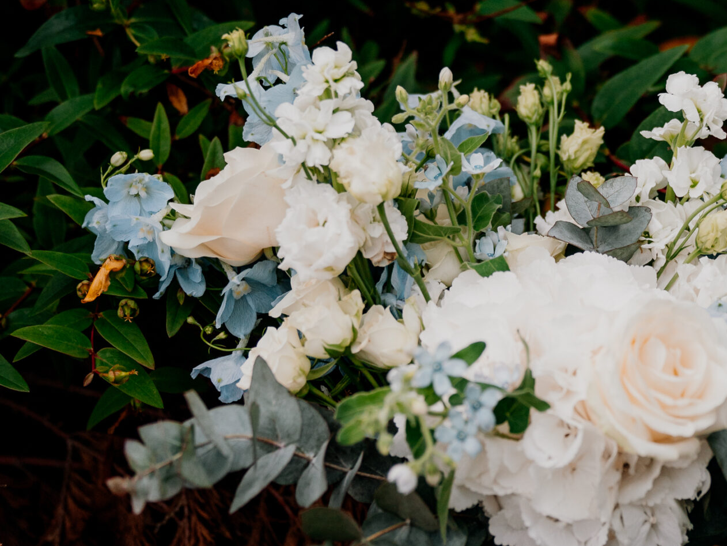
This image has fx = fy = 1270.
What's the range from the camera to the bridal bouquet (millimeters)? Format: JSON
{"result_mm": 593}
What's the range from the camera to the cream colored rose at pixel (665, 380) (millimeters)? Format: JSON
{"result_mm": 570}
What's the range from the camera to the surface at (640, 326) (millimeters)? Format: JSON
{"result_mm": 586}
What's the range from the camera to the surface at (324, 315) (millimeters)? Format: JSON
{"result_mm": 617}
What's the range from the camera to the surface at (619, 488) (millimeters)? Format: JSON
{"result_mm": 598}
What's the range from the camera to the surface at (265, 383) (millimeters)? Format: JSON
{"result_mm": 617}
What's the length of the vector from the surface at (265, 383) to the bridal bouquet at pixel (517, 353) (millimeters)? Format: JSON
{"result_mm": 125}
